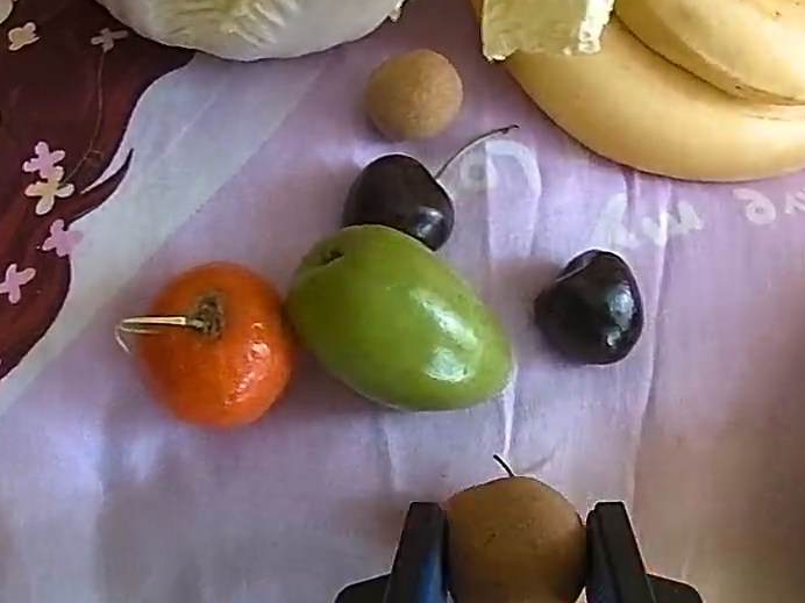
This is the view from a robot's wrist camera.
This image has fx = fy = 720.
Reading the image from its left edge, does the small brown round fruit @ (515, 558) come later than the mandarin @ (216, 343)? Yes
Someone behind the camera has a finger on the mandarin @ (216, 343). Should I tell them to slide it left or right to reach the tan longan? Right
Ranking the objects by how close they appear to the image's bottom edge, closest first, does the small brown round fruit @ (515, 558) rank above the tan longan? Yes
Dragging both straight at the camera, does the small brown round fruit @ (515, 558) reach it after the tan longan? No
